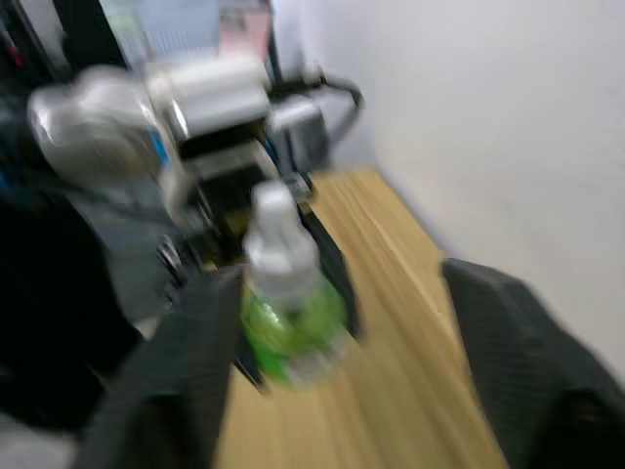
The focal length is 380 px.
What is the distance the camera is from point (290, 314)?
5.78 inches

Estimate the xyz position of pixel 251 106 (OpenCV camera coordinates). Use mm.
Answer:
(-24, -49, 151)

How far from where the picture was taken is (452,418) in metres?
0.305

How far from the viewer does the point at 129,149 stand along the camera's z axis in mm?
271

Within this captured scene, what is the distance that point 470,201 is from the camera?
0.445 meters

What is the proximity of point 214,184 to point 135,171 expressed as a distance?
0.428 feet

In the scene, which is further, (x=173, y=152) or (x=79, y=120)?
(x=79, y=120)

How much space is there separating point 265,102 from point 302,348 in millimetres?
99

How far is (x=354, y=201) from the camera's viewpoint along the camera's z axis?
57.6cm

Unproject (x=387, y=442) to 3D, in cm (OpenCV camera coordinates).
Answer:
(5.9, 16.4, 29.7)

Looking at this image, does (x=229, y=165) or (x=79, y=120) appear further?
(x=79, y=120)

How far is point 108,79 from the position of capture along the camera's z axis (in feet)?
0.841

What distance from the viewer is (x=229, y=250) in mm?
184

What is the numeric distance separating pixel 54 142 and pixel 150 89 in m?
0.155

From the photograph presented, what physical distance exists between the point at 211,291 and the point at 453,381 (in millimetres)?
309

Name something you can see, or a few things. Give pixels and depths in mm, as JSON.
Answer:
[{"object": "bottle", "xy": [288, 292], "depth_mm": 140}]

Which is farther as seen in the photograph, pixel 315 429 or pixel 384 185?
pixel 384 185

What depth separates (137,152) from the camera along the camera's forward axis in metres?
0.274
